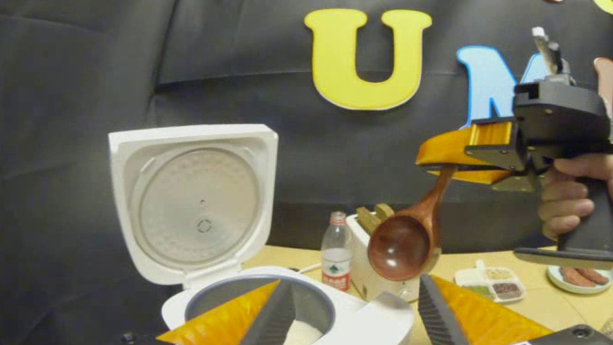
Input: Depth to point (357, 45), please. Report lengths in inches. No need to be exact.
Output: ~29 inches
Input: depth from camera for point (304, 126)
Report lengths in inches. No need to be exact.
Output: ~31 inches
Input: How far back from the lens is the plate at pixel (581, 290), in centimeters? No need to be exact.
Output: ~41 centimeters
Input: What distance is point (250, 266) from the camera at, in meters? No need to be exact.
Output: ~0.82 meters
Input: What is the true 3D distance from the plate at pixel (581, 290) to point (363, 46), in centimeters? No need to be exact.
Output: ~95 centimeters
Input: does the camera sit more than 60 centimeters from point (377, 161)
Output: Yes
